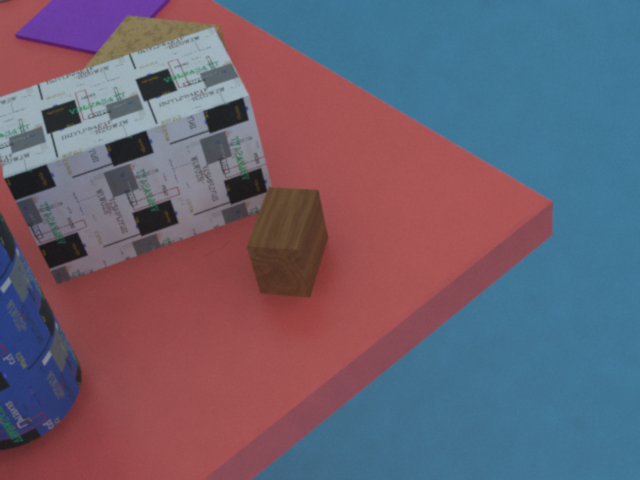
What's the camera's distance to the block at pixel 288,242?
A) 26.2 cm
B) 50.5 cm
B)
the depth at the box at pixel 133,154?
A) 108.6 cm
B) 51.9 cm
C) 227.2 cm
B)
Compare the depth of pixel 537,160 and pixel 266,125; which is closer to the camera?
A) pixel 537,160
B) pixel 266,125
B)
